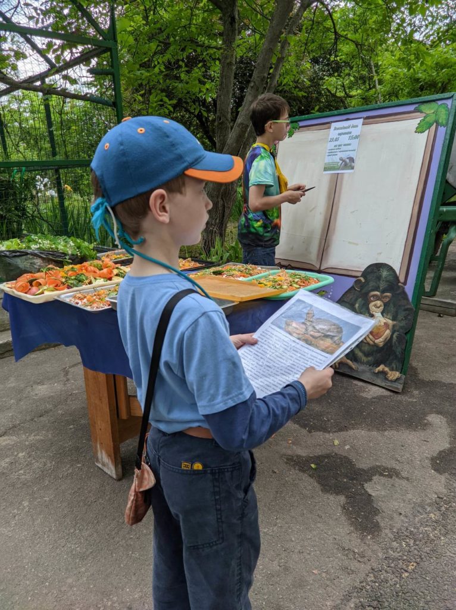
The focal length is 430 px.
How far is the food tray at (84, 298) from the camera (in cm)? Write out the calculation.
Edge pixels: (57, 299), (118, 285)
Actual size: about 32.1 cm
Size in pixels = sqrt((118 - 57)^2 + (299 - 285)^2) = 63 px
Depth = focal length * actual size / size in pixels = 430 * 32.1 / 63 = 219.1 cm
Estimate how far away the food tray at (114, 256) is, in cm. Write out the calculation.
Edge pixels: (98, 254), (132, 258)
Actual size: about 26.6 cm
Size in pixels = sqrt((132 - 98)^2 + (258 - 254)^2) = 34 px
Depth = focal length * actual size / size in pixels = 430 * 26.6 / 34 = 336.4 cm
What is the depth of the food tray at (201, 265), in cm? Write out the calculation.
Edge pixels: (178, 265), (218, 265)
Actual size: about 27.2 cm
Size in pixels = 218 - 178 = 40 px
Depth = focal length * actual size / size in pixels = 430 * 27.2 / 40 = 292.4 cm
